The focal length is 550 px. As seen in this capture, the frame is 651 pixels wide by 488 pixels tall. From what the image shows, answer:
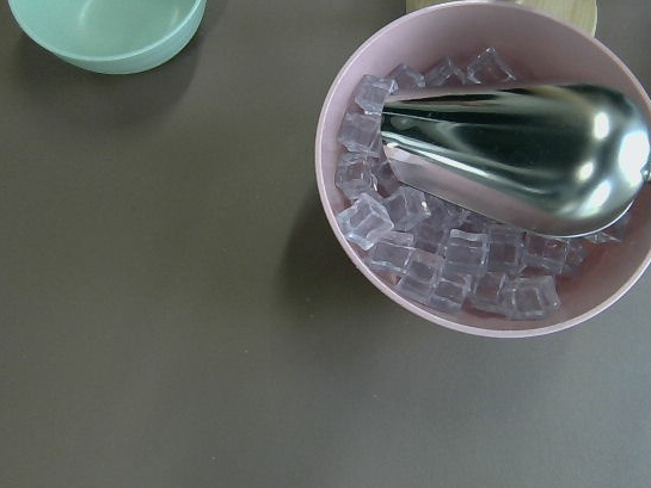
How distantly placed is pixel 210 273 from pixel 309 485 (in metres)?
0.15

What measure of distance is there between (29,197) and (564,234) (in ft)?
1.16

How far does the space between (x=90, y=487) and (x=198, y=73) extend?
0.960ft

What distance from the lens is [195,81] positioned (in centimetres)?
41.5

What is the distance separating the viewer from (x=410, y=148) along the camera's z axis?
12.34 inches

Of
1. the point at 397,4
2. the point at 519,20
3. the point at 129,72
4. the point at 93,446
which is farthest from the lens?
the point at 397,4

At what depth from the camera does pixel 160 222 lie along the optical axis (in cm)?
39.1

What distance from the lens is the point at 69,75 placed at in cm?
41.5

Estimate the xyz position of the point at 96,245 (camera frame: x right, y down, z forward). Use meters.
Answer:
(-0.158, 0.001, 0.388)

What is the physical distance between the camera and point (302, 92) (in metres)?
0.41

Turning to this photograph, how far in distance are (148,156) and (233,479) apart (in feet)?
0.75

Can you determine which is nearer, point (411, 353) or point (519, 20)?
point (519, 20)

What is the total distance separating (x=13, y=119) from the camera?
40.8 centimetres

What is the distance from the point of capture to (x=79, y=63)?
14.45 inches

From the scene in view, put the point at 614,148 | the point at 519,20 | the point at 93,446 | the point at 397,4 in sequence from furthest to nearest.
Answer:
the point at 397,4
the point at 93,446
the point at 519,20
the point at 614,148

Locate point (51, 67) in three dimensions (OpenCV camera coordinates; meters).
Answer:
(-0.205, -0.133, 0.417)

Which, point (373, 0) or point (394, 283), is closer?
point (394, 283)

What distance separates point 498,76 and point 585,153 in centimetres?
9.8

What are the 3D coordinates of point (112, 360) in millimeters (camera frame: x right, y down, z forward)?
(-140, 77, 371)

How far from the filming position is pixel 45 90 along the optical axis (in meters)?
0.41

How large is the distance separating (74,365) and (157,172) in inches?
5.57

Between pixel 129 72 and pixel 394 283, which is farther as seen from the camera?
pixel 129 72

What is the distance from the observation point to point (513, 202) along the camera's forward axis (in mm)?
299
